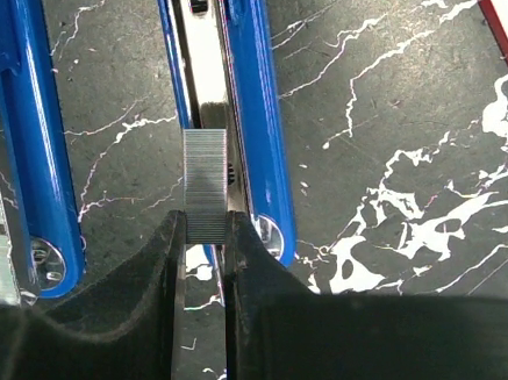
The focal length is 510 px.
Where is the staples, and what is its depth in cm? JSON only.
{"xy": [206, 186], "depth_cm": 14.4}
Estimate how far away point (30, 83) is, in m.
0.174
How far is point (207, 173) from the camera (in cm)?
14.4
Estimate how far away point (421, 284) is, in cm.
20.5
